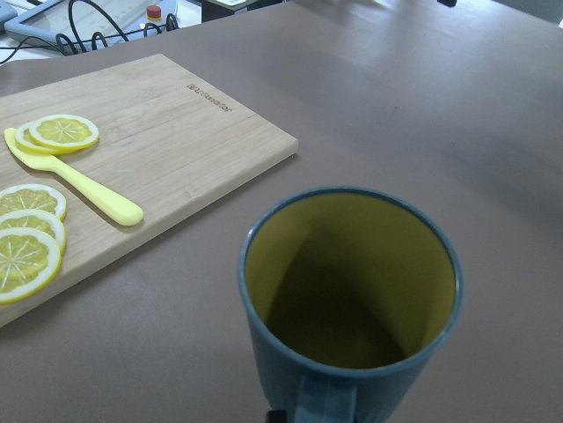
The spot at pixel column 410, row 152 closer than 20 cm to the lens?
No.
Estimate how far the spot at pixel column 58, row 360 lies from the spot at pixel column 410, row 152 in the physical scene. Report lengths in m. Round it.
About 0.42 m.
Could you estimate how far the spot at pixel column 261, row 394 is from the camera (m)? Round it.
About 0.26 m.
